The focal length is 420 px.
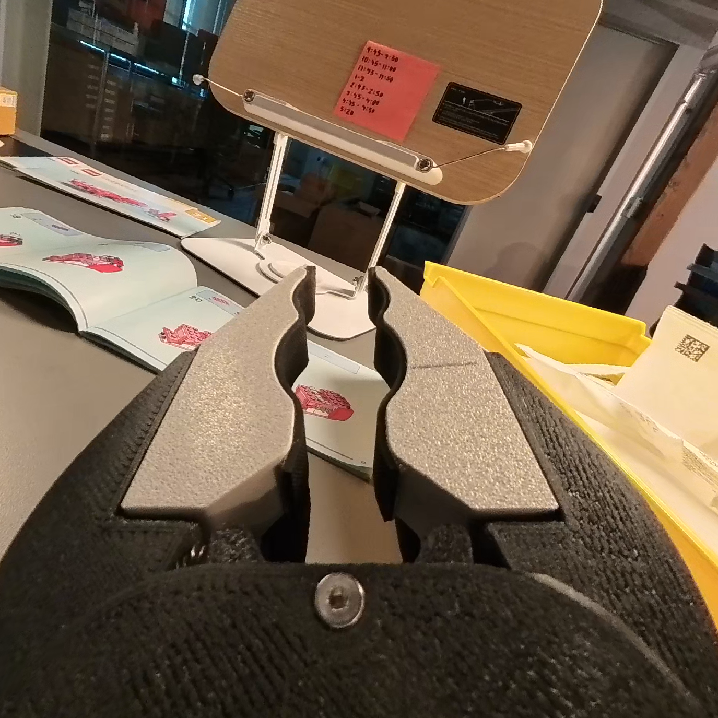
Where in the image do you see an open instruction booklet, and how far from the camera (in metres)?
[69,273], 0.261 metres

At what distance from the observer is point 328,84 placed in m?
0.39

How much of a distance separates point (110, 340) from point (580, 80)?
170.27 inches

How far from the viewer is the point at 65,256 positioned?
0.927ft

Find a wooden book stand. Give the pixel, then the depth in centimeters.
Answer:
(411, 34), 36.6 centimeters

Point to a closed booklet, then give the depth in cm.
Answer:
[102, 186], 49.2 cm

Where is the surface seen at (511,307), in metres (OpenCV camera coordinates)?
(0.124, -0.045, 0.343)

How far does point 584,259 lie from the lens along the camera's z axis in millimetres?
3818

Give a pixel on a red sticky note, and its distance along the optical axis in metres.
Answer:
[384,89], 0.375 metres

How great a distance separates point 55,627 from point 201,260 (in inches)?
16.29

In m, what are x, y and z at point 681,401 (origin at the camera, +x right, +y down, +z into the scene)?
(0.174, 0.020, 0.240)

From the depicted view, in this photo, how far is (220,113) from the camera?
3784 mm

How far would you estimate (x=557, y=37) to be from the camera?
343 mm

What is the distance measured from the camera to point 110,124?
3.30 meters

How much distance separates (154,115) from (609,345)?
459.9 cm

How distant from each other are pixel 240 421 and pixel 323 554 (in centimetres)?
13.6

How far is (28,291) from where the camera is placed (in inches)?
10.53

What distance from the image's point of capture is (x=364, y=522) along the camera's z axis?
8.59 inches
